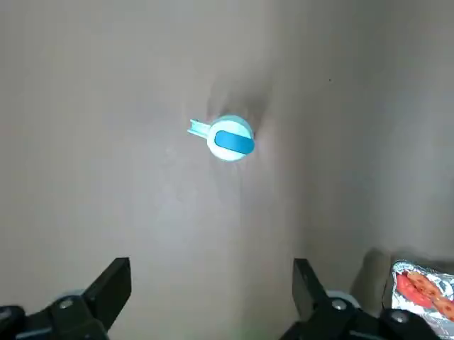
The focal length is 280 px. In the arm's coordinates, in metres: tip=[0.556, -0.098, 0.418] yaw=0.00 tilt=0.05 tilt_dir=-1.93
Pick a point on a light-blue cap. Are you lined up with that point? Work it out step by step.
Light-blue cap: pixel (228, 139)
Spot straight below the gripper: (230, 163)
Error right in the image ≈ 0.002 m
Error up in the image ≈ 0.060 m
Image right, in the arm's axes = (cos(yaw), sin(yaw)) = (cos(0.00), sin(0.00)) = (1.000, 0.000)
Image up, in the arm's axes = (-sin(yaw), cos(yaw)) = (0.000, 1.000)
Move = error right × image right + error up × image up = 0.002 × (1.000, 0.000) + 0.060 × (0.000, 1.000) = (0.002, 0.060) m
New position = tip + move = (0.556, -0.098) + (0.002, 0.060) = (0.558, -0.038) m
Distance to move = √(0.002² + 0.060²) = 0.060 m
Lined up (within 0.02 m)? 0.060 ≥ 0.02, so no
